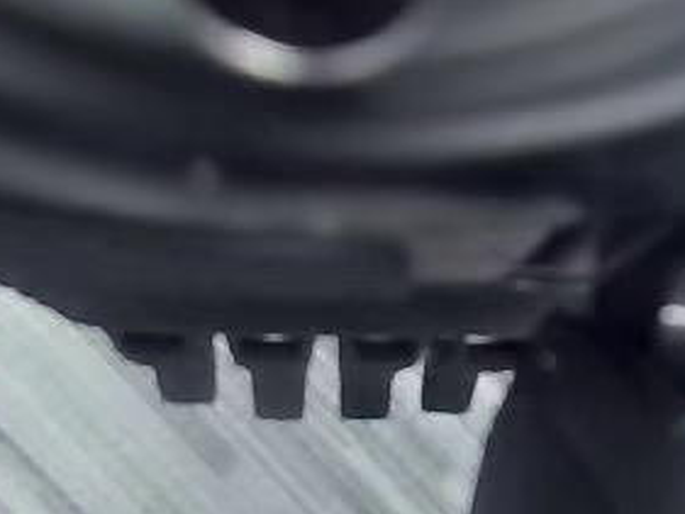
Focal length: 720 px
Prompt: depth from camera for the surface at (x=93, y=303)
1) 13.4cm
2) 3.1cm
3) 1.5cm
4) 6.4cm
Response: 4) 6.4cm

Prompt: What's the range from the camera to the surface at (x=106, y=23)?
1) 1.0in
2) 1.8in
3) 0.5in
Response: 2) 1.8in

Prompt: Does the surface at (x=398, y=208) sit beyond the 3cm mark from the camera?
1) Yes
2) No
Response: 1) Yes

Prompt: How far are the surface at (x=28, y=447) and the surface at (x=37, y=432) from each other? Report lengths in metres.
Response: 0.013m

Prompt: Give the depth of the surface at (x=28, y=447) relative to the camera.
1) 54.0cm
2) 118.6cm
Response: 1) 54.0cm

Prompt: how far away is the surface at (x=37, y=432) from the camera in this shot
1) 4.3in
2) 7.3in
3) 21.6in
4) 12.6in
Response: 3) 21.6in

